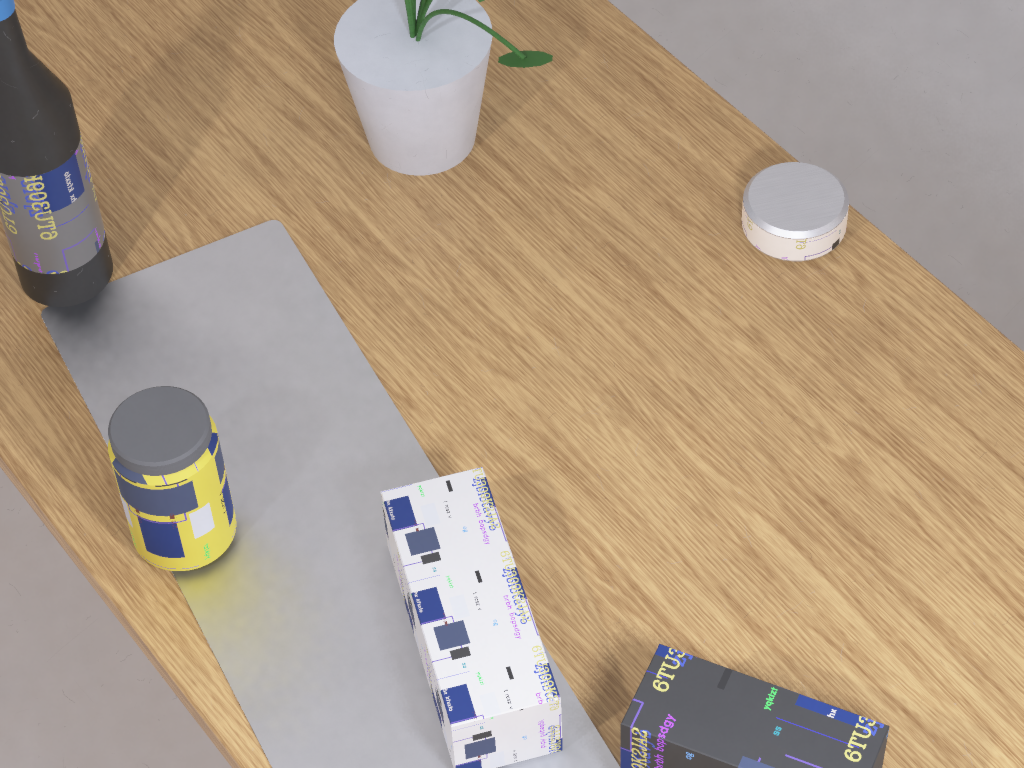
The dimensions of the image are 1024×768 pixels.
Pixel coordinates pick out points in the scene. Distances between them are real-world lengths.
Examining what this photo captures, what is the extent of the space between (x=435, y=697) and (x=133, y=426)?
282 mm

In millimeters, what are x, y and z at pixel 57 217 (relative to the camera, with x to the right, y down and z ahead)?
(-350, -128, 1795)

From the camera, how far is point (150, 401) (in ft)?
5.375

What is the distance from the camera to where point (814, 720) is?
1496 millimetres

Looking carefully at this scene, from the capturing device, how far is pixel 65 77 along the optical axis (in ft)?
6.705

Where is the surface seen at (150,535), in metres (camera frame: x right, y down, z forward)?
(-0.259, 0.109, 1.669)

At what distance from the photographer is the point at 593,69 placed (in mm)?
2027

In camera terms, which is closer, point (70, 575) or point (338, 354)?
point (338, 354)

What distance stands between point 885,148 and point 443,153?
1.133 metres

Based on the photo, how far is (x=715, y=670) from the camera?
152.3 centimetres

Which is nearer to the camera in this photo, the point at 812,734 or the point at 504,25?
the point at 812,734

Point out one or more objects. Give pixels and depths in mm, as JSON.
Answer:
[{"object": "jar", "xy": [171, 478], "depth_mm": 1617}]

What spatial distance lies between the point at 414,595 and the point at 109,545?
263mm

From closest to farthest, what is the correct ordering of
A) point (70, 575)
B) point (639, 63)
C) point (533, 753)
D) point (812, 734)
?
point (812, 734) < point (533, 753) < point (639, 63) < point (70, 575)

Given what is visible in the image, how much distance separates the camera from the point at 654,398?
1795 millimetres

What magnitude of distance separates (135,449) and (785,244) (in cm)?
56.1

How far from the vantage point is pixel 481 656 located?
156.9 centimetres

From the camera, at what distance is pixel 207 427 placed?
5.326 feet
